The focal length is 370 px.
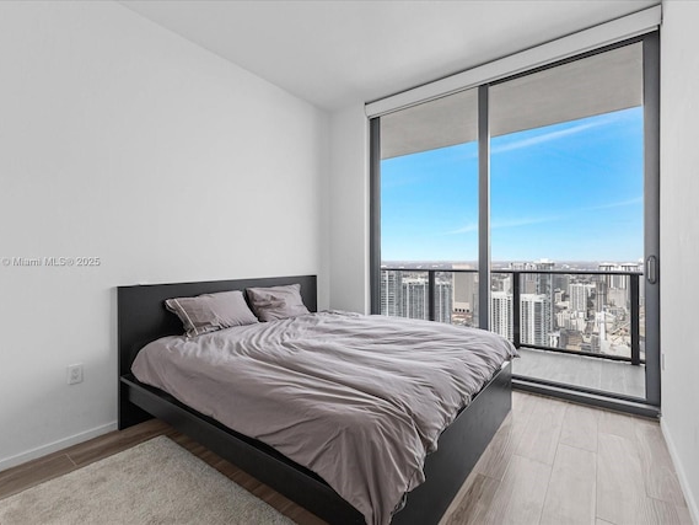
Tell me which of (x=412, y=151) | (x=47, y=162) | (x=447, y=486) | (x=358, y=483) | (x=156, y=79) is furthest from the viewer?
(x=412, y=151)

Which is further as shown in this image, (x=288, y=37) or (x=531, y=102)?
(x=531, y=102)

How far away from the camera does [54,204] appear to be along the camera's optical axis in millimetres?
2127

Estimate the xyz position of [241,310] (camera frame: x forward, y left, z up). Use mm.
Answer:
(2938, 868, -383)

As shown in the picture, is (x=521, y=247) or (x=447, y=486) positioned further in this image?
(x=521, y=247)

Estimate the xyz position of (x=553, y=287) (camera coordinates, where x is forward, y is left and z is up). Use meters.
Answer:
(4.00, -2.13, -0.26)

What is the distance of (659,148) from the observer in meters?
2.63

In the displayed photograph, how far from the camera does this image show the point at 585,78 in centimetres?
332

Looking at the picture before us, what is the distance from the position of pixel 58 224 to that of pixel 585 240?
4310 millimetres

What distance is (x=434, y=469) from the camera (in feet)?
4.92

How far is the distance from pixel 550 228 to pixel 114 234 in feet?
13.0

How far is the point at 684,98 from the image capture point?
6.22 ft

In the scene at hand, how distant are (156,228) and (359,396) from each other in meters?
2.02

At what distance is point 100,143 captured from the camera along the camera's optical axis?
7.65 feet

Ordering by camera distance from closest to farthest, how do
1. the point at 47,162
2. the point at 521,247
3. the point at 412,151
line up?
1. the point at 47,162
2. the point at 521,247
3. the point at 412,151

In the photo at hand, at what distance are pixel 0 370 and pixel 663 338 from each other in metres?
3.95

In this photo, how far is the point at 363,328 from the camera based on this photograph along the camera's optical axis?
270cm

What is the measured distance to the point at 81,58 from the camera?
7.39ft

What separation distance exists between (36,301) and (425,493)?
2.28 meters

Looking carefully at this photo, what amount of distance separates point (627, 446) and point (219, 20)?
3838 millimetres

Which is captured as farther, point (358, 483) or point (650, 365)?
point (650, 365)

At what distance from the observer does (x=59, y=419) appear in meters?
2.16

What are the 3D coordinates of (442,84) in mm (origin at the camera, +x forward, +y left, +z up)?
(3496, -860, 1656)
